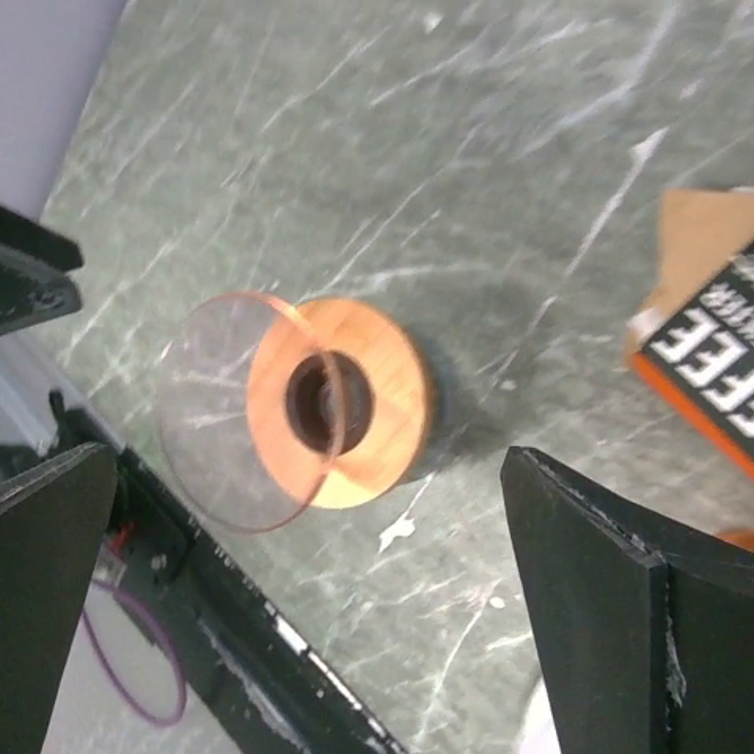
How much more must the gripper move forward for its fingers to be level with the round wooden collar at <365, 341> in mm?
About 176 mm along the axis.

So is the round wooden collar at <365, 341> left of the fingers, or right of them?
right

